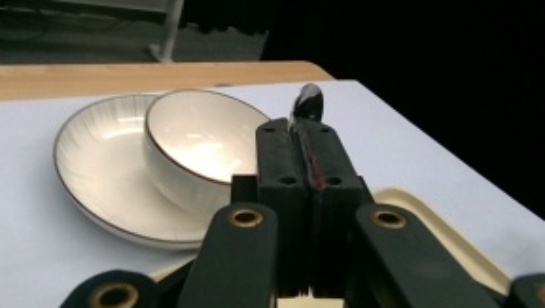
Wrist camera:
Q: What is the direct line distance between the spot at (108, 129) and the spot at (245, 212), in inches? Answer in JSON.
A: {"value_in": 12.4}
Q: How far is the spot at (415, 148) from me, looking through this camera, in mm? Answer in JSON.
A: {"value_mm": 578}
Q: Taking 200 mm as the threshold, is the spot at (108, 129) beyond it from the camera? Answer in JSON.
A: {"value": true}
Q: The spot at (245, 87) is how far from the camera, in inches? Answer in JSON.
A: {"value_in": 21.4}
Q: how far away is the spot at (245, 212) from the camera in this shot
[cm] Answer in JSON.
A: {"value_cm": 7.5}
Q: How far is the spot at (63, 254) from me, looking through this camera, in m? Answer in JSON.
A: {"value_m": 0.270}
